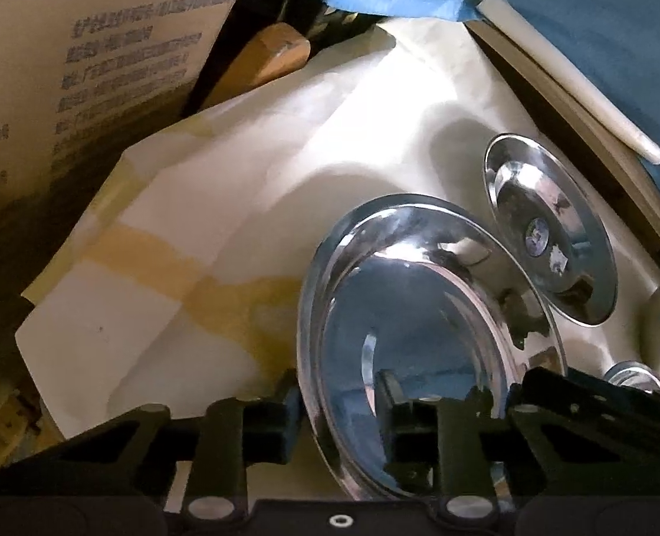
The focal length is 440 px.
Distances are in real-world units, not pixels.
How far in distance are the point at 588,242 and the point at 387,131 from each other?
20.4 cm

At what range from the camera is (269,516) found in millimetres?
58

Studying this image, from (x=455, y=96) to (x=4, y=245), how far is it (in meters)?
0.333

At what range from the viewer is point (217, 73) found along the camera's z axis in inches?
8.44

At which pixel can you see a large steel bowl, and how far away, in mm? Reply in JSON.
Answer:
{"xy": [425, 329], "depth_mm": 187}

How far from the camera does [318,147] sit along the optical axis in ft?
0.639

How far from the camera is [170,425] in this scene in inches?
3.47

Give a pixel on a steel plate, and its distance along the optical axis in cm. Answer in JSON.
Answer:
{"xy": [549, 229], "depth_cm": 32.4}

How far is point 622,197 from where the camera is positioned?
0.350 meters

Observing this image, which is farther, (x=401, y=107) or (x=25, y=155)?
(x=401, y=107)

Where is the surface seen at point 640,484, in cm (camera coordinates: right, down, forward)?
(5.2, 3.6, 5.4)

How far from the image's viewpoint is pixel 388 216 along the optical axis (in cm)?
18.0

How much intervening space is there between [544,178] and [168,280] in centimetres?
31.0

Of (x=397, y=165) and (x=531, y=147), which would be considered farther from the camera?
(x=531, y=147)

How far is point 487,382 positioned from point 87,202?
0.658 ft

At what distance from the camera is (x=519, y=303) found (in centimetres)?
19.8

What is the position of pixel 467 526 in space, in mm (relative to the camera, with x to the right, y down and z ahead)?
(20, 38, 55)

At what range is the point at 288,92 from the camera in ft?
0.639

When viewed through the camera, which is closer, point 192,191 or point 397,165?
point 192,191
